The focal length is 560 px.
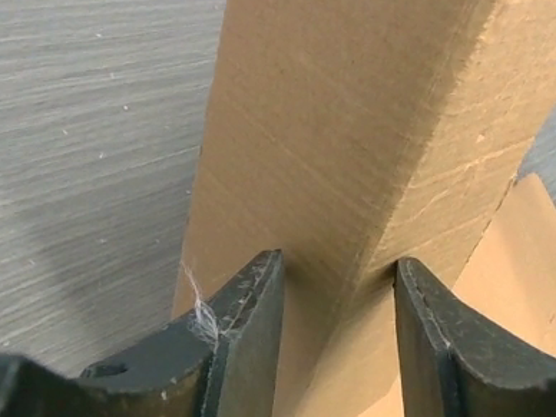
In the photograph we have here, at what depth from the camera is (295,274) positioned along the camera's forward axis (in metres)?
0.155

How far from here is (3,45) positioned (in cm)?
35.9

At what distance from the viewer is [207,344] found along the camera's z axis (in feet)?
0.290

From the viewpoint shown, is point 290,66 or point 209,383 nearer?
point 209,383

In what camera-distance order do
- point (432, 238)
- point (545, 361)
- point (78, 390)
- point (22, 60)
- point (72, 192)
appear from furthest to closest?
point (22, 60)
point (72, 192)
point (432, 238)
point (545, 361)
point (78, 390)

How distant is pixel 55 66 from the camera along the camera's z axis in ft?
1.197

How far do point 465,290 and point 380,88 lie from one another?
0.269 m

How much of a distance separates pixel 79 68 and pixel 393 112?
30.5 centimetres

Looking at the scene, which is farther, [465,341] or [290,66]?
[290,66]

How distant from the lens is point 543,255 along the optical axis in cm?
40.6

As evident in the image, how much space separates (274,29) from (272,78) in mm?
12

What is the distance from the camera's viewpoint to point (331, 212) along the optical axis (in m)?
0.137

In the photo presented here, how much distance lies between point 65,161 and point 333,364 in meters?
0.226

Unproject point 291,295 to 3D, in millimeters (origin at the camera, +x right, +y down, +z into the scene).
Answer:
(4, 25, 159)

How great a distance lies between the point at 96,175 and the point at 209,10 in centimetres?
18.6

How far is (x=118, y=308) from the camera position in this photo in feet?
0.981

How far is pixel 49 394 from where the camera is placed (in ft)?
0.138

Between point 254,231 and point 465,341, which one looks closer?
point 465,341

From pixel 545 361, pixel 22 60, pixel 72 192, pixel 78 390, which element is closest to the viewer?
pixel 78 390

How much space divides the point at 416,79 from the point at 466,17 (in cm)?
1.6

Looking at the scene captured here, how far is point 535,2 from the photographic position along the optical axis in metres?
0.101

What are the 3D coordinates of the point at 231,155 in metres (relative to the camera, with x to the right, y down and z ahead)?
(-0.013, -0.015, 0.162)

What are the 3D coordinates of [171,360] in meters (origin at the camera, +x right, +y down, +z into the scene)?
(-0.015, 0.021, 0.081)
